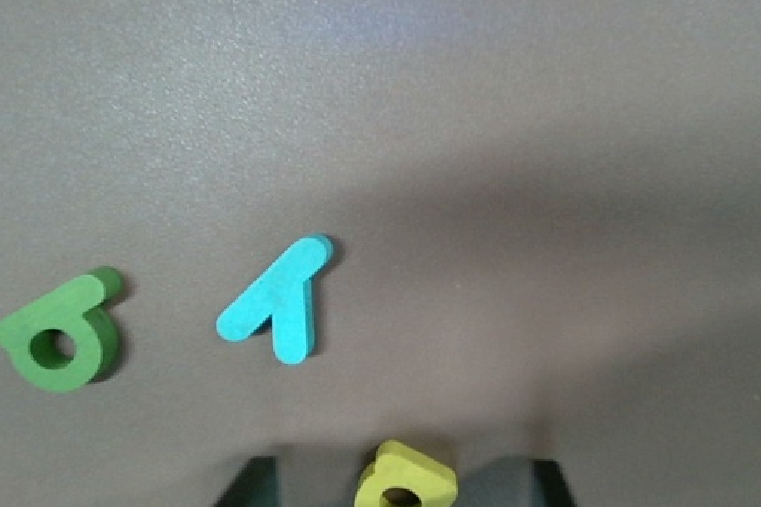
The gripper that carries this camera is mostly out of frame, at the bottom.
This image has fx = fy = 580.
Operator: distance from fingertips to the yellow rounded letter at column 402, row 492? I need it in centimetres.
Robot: 0.3 centimetres
